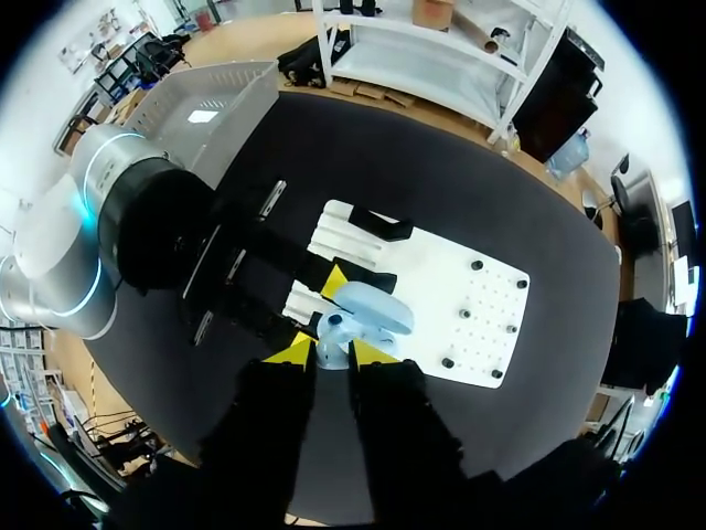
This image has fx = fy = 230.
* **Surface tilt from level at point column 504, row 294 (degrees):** 1
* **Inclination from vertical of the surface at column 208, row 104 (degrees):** 87
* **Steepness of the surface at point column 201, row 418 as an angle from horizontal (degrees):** 0
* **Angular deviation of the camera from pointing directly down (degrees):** 10
